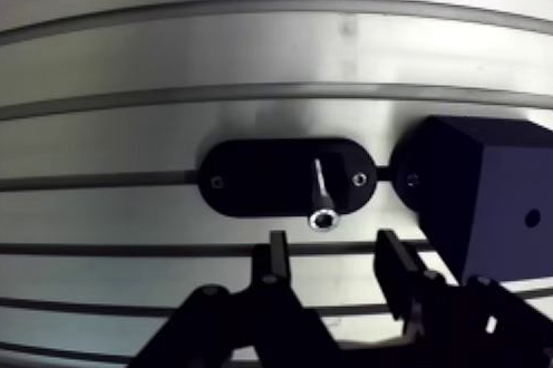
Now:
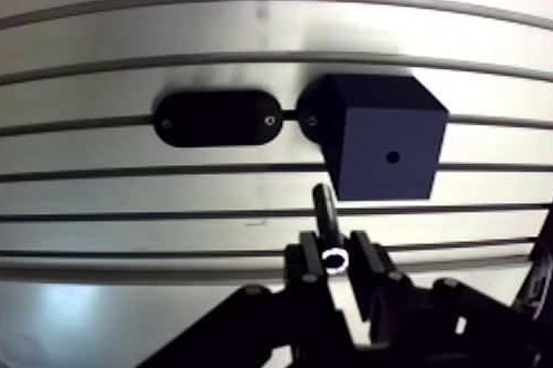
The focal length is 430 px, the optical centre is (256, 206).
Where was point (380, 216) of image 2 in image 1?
hidden
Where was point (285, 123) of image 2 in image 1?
[378, 184]
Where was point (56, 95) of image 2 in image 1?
[66, 138]
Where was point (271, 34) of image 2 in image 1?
[359, 59]
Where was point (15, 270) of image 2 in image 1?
[8, 367]
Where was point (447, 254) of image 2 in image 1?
hidden
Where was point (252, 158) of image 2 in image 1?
[331, 235]
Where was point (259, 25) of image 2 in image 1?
[343, 46]
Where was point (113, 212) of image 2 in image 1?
[136, 305]
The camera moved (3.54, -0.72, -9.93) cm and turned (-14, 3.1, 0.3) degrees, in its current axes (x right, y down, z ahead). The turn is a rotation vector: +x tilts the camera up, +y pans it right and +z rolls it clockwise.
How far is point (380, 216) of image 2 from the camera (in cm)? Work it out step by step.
In image 1: hidden, so can't triangulate
Estimated depth ~ 40.9 cm
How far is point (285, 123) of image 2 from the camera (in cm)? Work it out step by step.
In image 1: (378, 184)
Lens distortion: small
With the camera's turn undone = (378, 184) rotated by (14, -3.1, -0.3) degrees = (357, 76)
Parallax in x = 357 - 285 = 72 px
Pixels from centre = 357 - 256 = 101 px
Depth = (focal length * move right - pixels from centre * move ahead) / parallax = (430 * 3.54 - 101 * (-9.93)) / 72 = (1522.2 - (-1002.93)) / 72 = 2525.13 / 72 = 35.1 cm
